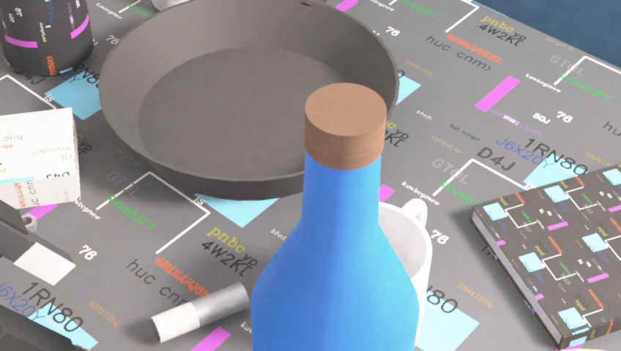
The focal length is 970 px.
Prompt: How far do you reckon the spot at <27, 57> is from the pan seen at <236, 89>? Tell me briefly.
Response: Roughly 17.8 centimetres in a straight line.

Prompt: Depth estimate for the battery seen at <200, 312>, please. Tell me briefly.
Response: Roughly 64.1 centimetres.

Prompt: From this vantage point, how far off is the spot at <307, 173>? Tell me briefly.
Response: Depth: 37.0 centimetres.

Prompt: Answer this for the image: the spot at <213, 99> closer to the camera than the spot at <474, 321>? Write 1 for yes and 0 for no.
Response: 0

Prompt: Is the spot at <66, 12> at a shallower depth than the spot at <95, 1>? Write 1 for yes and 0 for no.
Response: 1

